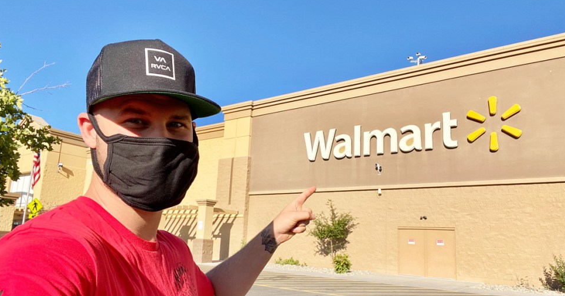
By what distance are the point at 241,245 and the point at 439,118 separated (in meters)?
13.3

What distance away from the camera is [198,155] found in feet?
6.10

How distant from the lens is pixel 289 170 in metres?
27.0

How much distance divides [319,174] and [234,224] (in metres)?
6.81

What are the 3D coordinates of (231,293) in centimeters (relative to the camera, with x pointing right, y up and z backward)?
(-27, -78, -231)

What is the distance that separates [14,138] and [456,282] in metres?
18.3

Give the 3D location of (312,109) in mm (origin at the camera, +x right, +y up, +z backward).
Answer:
(1834, 2375, -26863)

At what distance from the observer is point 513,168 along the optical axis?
1937 centimetres

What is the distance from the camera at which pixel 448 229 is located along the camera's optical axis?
20576 mm

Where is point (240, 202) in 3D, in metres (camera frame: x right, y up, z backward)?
(-2.78, -3.59, -28.48)

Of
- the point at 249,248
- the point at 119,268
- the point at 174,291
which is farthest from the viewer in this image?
the point at 249,248

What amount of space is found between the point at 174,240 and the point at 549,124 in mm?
20727

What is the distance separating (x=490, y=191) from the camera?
64.8 ft

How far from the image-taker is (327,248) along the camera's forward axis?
24.6m

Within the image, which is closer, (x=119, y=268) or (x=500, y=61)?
(x=119, y=268)

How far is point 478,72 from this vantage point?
2102cm

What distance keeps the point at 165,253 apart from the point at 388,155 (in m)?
22.4

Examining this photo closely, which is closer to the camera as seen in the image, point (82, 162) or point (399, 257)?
point (399, 257)

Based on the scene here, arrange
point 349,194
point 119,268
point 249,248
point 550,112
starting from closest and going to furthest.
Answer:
point 119,268 < point 249,248 < point 550,112 < point 349,194

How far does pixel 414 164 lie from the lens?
22285mm

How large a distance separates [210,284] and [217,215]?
2725 cm

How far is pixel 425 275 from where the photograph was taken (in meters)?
20.9
